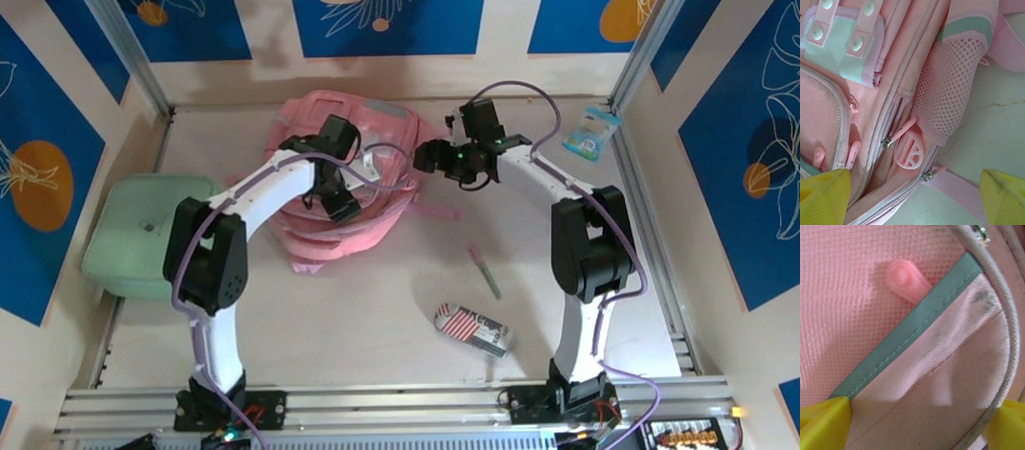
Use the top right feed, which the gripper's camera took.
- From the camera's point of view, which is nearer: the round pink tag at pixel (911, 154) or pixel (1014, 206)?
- Pixel (1014, 206).
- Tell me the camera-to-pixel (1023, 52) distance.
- Approximately 15.0 centimeters.
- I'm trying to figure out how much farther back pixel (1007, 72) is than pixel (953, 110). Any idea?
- Approximately 3.2 centimeters.
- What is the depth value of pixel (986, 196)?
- Approximately 8.8 centimeters.
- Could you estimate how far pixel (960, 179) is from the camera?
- Approximately 18.7 centimeters.
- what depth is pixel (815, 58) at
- Approximately 20.0 centimeters.
